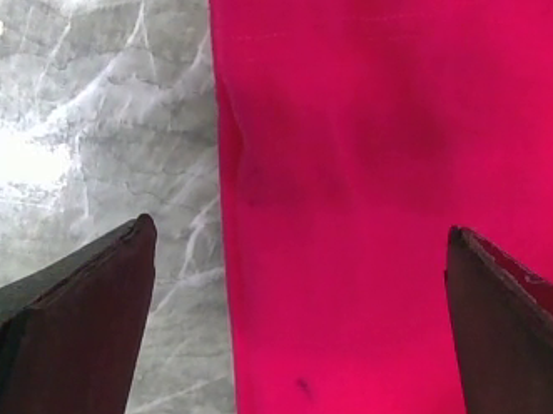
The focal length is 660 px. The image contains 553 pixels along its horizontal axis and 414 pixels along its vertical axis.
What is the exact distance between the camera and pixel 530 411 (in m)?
0.09

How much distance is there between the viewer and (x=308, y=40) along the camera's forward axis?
0.19 meters

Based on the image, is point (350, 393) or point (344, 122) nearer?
point (344, 122)

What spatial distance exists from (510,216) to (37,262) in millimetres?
160

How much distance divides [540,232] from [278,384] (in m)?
0.11

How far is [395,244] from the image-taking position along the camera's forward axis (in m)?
0.22

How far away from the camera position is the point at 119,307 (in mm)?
129

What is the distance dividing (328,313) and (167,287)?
56 millimetres

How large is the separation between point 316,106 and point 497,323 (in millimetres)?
107

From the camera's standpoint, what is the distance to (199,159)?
0.706 feet

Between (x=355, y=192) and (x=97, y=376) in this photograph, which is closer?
(x=97, y=376)

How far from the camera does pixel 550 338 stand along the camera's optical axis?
0.273 ft

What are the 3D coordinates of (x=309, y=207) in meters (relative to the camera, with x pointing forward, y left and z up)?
(0.213, -0.011, 0.000)

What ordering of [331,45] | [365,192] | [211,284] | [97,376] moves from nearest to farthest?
1. [97,376]
2. [331,45]
3. [365,192]
4. [211,284]

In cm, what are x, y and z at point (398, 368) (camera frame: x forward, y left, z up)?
(24.1, -4.5, -5.9)

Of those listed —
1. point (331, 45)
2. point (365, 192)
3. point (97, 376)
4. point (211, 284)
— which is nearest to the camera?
point (97, 376)

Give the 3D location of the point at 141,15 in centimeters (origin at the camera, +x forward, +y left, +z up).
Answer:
(19.4, 4.0, 5.7)

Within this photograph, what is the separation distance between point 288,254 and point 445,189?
5.7 cm

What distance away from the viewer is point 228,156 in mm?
210

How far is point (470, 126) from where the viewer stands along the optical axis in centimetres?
20.9

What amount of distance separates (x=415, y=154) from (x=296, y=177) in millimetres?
39

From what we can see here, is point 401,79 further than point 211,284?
No

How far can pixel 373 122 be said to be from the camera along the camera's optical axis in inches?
8.01
